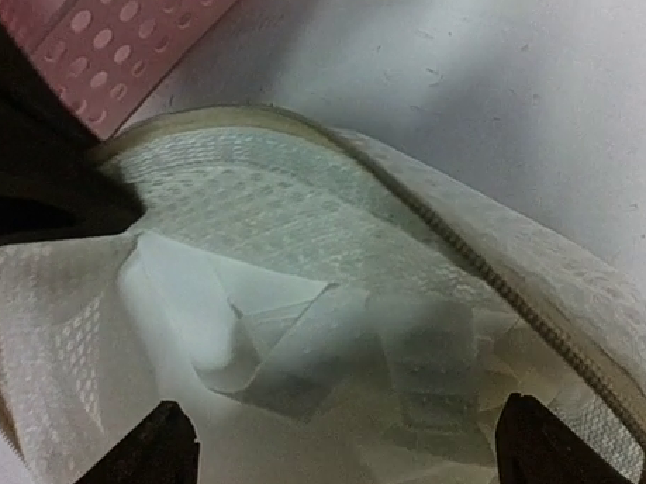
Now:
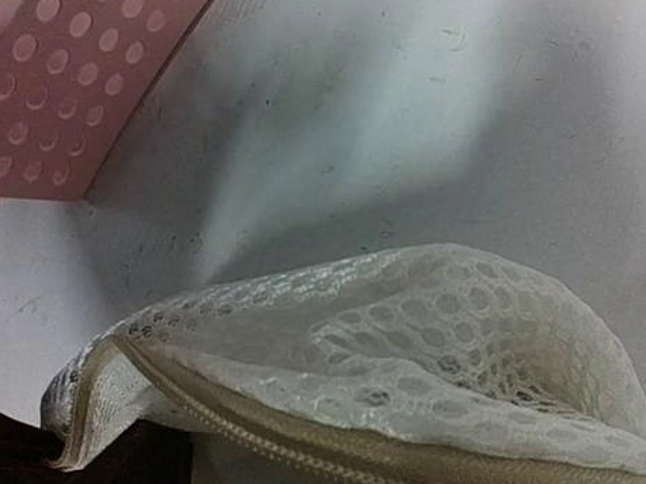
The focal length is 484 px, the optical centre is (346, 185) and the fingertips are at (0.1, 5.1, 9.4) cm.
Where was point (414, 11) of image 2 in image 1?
[404, 49]
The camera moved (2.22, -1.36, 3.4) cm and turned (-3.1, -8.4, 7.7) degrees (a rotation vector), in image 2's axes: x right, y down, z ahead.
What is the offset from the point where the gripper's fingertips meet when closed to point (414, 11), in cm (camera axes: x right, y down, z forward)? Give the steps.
In image 1: (404, 49)
Lens distortion: small
Corrected for the turn = (404, 49) rotated by (3.1, 8.4, -7.7) degrees = (458, 5)
Parallax in x = 458 - 414 = 44 px
Pixels from centre = 458 - 346 = 112 px
Depth = (focal length · move right - pixels from centre · move ahead) / parallax = (484 · 2.22 - 112 · 3.4) / 44 = (1074.48 - 380.8) / 44 = 693.68 / 44 = 15.8 cm
Right of the camera ≈ 2.3 cm
Down from the camera ≈ -5.9 cm
Offset = (right, down, depth) - fingertips = (2.3, -5.9, 15.8) - (0.1, 5.1, 9.4) = (2.2, -11.0, 6.4) cm
Between the fingers? no
